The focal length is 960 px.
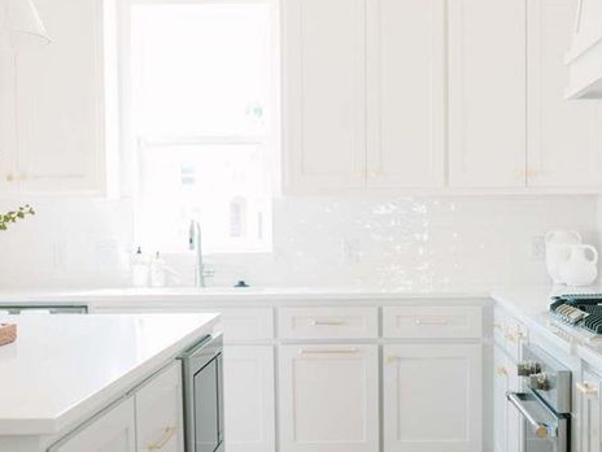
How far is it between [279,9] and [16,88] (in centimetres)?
135

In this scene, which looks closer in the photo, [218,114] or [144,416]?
[144,416]

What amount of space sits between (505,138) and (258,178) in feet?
4.48

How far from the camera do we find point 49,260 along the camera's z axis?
5.21 metres

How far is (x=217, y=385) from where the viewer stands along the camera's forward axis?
3.37 metres

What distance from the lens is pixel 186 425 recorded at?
2.88m

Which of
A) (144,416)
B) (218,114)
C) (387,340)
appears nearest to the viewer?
(144,416)

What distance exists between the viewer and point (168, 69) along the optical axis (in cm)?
529

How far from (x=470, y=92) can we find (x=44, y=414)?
3.40 m

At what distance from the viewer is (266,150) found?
17.1 ft

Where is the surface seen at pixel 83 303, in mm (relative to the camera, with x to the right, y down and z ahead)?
(-1025, 366, 4547)

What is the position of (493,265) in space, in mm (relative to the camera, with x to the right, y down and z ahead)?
(1026, 211, 5071)

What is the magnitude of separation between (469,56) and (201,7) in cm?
148

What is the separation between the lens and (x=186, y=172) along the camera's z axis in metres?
5.28

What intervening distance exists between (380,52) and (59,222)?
1942 millimetres

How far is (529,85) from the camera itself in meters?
4.67

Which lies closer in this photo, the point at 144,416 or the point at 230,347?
the point at 144,416

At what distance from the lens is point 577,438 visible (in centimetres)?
259

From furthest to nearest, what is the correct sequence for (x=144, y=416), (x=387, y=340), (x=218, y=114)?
1. (x=218, y=114)
2. (x=387, y=340)
3. (x=144, y=416)

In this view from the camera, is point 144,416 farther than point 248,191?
No

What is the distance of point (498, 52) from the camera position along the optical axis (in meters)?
4.67

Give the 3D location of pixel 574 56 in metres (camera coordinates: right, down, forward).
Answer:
(0.96, -0.59, 3.38)

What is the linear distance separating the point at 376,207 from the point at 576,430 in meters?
2.63
